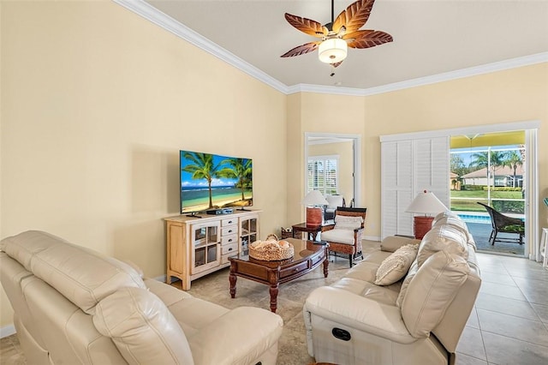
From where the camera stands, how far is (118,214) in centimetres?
289

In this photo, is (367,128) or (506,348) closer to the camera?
(506,348)

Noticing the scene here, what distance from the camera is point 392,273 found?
6.89ft

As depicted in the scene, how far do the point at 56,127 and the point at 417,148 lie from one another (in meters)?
5.64

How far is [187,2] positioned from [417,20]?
112 inches

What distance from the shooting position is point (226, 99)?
4.27 meters

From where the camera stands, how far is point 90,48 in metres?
2.66

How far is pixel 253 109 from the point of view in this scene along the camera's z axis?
4.86 meters

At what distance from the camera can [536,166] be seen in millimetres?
4281

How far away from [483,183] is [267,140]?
6871mm

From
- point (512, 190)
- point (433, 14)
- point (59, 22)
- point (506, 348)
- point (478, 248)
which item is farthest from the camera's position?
point (512, 190)

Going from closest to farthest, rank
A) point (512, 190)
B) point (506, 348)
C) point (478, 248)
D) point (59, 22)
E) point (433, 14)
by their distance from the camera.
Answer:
point (506, 348)
point (59, 22)
point (433, 14)
point (478, 248)
point (512, 190)

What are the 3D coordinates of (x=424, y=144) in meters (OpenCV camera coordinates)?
(2.97, -0.75, 5.18)

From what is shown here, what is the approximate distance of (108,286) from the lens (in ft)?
2.88

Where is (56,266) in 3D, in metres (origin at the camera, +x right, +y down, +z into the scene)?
(-0.84, 0.32, 1.01)

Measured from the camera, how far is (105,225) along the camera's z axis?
2.78m

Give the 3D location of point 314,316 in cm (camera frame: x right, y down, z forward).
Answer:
(27, 90, 177)

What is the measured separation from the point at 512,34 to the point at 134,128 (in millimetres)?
5188

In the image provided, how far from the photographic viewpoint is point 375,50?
4094mm

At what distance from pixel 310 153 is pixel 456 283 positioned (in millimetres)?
8572

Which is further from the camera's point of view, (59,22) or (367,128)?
(367,128)

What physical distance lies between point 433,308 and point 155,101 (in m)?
3.39

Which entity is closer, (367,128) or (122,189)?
(122,189)
